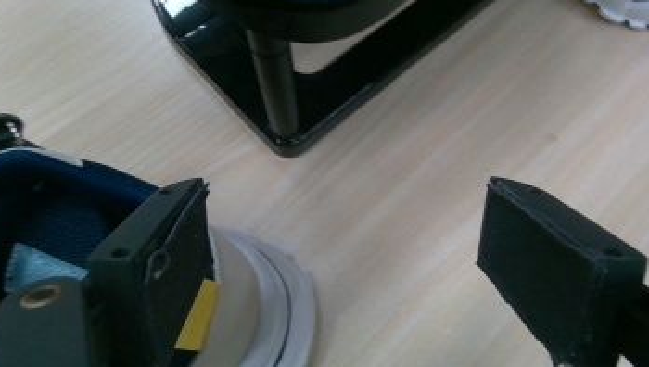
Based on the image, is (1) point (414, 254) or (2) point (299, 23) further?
(1) point (414, 254)

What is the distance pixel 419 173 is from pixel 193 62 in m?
0.15

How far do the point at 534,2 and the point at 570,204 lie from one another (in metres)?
0.14

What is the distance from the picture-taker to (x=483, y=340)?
7.41 inches

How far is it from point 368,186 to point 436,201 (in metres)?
0.04

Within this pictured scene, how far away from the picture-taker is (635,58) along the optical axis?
248 mm

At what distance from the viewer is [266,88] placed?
0.17 meters

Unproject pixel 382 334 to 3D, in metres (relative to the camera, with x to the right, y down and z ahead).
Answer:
(0.027, 0.070, 0.190)

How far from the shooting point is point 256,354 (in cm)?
18.0

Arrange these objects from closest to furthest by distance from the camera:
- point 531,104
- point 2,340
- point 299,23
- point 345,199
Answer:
point 2,340, point 299,23, point 345,199, point 531,104

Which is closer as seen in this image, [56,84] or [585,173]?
[585,173]

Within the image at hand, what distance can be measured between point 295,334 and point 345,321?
0.080ft

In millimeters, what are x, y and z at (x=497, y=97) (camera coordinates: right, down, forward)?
(101, -50, 238)

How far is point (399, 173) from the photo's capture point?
22.0 centimetres

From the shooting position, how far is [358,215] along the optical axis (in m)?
0.21

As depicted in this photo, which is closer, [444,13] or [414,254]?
[414,254]

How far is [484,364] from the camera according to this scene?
18.5 centimetres

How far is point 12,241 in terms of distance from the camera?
139 millimetres

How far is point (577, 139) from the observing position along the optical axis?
0.746 ft

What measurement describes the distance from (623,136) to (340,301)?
0.18 meters

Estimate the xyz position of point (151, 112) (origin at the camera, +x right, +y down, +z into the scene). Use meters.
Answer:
(-0.104, -0.043, 0.235)

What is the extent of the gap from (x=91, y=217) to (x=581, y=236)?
14.2 centimetres

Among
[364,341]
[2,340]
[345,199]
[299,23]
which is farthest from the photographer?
[345,199]
